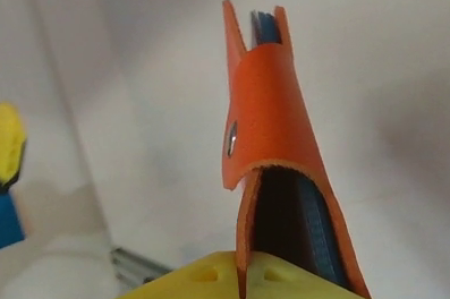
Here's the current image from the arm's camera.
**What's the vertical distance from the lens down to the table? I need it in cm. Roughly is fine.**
15 centimetres.

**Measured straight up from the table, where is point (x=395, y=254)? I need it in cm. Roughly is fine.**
0 centimetres.

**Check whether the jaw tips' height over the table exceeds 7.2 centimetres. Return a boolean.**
True.

